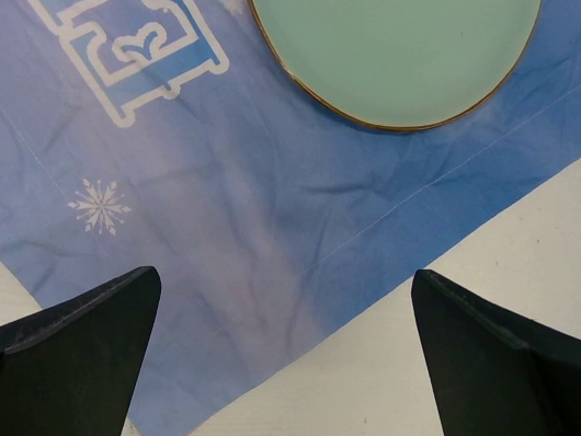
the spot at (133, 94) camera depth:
10.0in
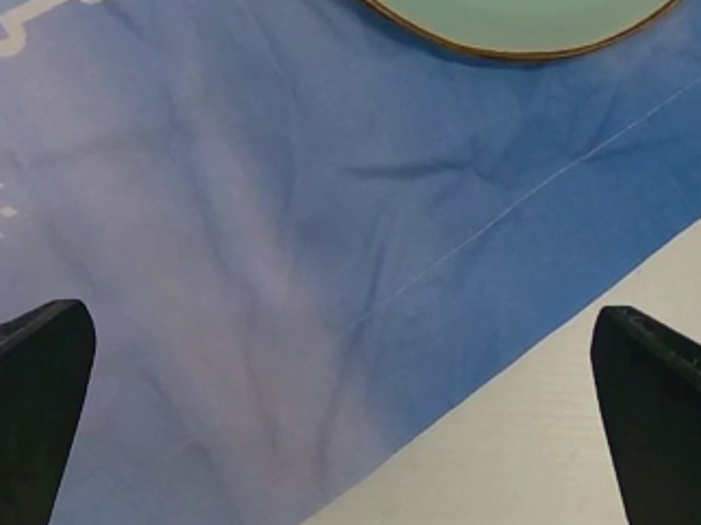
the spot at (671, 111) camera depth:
12.8in
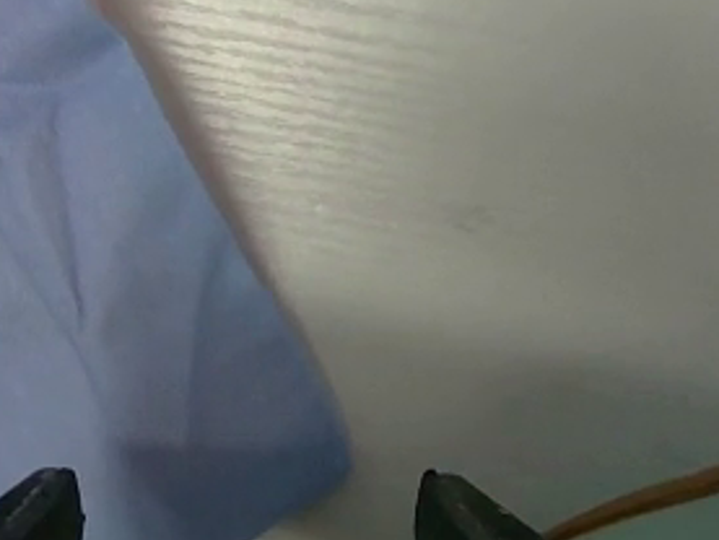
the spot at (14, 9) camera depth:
6.3in
